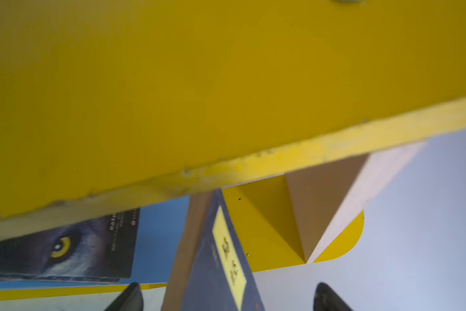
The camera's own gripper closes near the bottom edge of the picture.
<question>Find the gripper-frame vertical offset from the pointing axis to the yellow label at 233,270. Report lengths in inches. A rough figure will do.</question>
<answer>In the gripper's frame, the vertical correction needed to align with the yellow label at 233,270 is 3 in down.</answer>
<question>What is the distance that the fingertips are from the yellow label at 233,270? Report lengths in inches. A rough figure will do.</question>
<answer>The yellow label at 233,270 sits 4 in from the gripper's fingertips.</answer>
